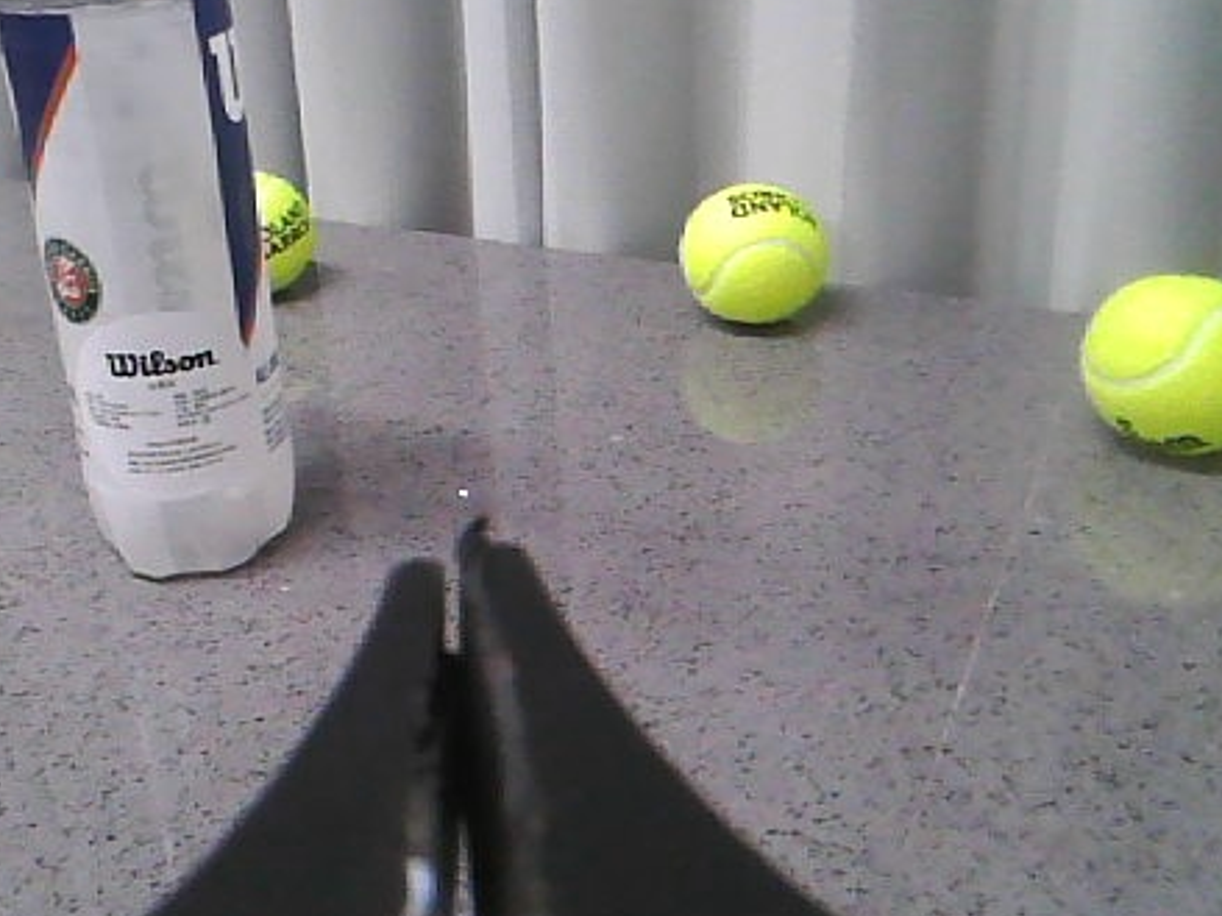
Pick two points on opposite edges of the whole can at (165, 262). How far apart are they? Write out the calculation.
Actual size ≈ 7.1 cm
Edges: (48, 286), (263, 244)
Size in pixels = √((263 − 48)² + (286 − 244)²) = 219 px
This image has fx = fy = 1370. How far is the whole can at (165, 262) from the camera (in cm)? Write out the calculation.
Distance from the camera = focal length × actual size ÷ size in pixels = 1370 × 7.1 ÷ 219 = 44.4 cm
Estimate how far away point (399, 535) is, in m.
0.506
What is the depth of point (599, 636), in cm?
44.2
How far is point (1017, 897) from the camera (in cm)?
33.4
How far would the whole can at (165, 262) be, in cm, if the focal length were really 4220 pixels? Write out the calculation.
Distance from the camera = focal length × actual size ÷ size in pixels = 4220 × 7.1 ÷ 219 = 136.8 cm
